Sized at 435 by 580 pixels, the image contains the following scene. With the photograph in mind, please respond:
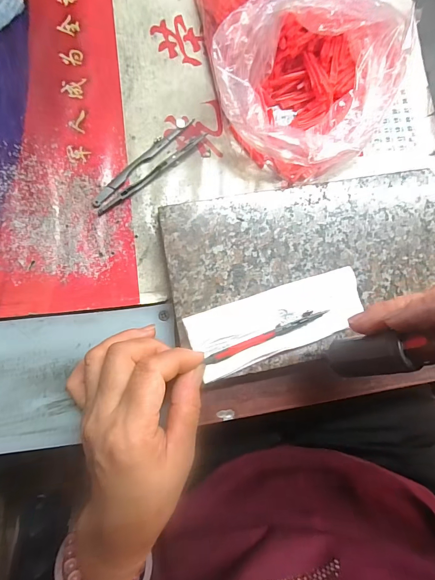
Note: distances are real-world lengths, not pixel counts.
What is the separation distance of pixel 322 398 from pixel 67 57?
0.348m

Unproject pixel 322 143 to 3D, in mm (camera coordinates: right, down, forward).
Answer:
(81, -114, 251)

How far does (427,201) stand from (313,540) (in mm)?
292

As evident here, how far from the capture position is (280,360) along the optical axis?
0.238m

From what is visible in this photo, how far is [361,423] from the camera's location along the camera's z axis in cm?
37.4

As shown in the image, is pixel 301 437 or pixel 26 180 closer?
pixel 26 180

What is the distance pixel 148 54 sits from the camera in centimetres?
27.7

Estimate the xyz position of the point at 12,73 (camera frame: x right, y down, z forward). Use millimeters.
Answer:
(-166, -174, 262)

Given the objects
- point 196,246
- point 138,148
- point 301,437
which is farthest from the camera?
point 301,437

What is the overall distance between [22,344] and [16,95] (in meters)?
0.199

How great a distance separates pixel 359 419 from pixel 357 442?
0.024 meters

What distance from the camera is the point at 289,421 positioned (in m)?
0.414

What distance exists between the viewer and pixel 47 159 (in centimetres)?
25.8

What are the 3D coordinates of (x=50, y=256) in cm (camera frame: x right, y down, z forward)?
(-12.9, -2.6, 25.1)

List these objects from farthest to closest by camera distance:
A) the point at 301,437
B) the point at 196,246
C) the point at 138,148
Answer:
the point at 301,437 → the point at 138,148 → the point at 196,246

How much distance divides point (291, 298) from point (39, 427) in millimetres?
205

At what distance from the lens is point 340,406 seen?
0.392 m

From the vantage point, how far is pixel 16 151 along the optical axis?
0.256 meters

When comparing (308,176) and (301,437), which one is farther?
(301,437)

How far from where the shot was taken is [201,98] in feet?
0.909

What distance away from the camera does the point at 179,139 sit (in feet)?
0.891

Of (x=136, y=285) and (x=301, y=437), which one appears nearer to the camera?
(x=136, y=285)

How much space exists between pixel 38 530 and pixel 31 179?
261 mm
